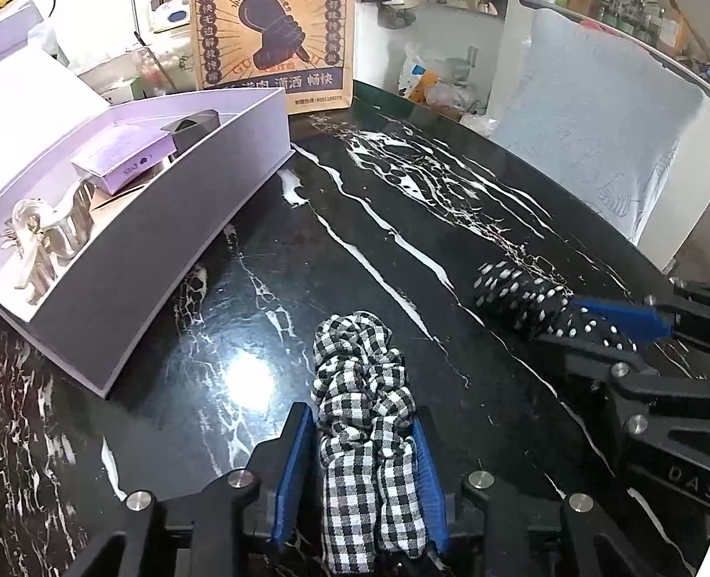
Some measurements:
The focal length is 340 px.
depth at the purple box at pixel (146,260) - 142 mm
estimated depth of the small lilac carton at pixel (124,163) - 154 mm
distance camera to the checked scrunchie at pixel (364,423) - 99 mm
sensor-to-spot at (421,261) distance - 182 mm
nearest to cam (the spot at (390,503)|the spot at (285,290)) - The spot at (390,503)
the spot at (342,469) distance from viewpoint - 90 mm
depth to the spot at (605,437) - 115 mm
